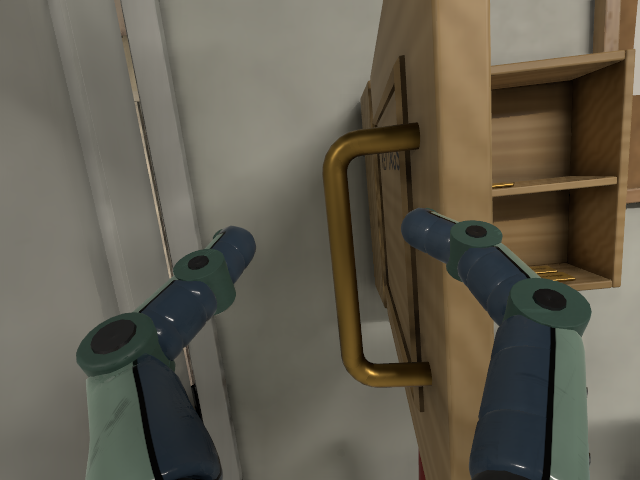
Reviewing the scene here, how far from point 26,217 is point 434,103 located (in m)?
0.39

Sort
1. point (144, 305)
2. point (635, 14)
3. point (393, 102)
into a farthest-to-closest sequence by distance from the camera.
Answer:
point (635, 14) → point (393, 102) → point (144, 305)

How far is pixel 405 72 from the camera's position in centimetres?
15.8

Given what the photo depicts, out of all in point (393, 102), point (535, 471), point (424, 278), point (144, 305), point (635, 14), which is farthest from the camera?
point (635, 14)

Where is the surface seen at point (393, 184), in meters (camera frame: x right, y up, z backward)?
(0.054, 0.041, -0.251)

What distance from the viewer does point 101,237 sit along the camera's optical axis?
0.44m

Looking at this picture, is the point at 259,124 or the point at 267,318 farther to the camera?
the point at 267,318

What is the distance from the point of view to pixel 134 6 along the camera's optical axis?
0.49 meters

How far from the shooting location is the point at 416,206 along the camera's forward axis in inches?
6.32

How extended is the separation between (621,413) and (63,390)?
856 millimetres

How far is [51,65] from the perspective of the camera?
15.08 inches

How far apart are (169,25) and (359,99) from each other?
0.30m

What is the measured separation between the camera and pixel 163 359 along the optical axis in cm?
6.4

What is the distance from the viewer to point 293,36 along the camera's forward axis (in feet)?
1.65

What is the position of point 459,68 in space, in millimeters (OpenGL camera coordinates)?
(43, 53, -105)

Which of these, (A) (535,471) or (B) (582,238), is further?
(B) (582,238)

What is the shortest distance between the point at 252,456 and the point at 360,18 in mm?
767

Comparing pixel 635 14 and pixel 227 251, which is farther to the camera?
pixel 635 14

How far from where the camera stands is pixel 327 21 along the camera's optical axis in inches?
19.63

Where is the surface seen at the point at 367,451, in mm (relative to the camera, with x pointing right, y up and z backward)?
(88, -394, -636)

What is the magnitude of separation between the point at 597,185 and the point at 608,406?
431 millimetres

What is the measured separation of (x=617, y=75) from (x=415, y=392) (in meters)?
0.48

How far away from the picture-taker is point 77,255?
1.277ft
